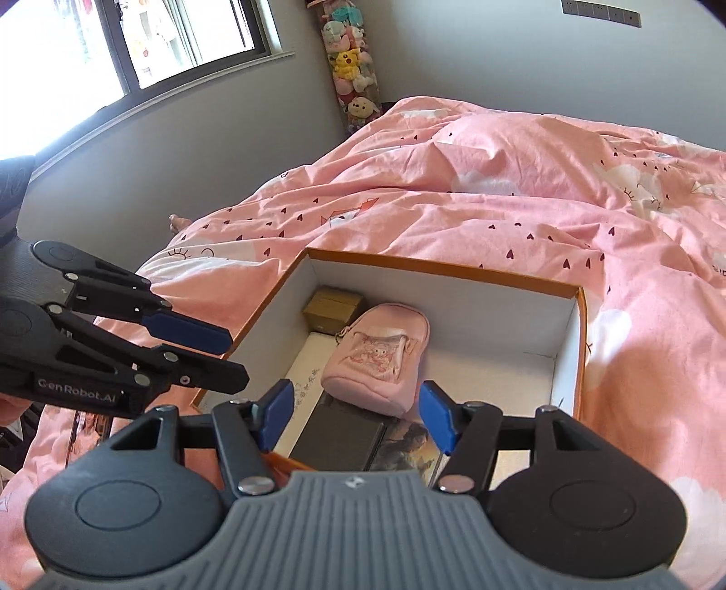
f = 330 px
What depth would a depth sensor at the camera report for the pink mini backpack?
32 cm
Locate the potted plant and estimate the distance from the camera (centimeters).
No potted plant visible
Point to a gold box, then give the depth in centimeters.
(334, 308), 38 cm
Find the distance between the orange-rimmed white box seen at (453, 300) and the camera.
34 cm
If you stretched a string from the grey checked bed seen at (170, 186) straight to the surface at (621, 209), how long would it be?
Not visible
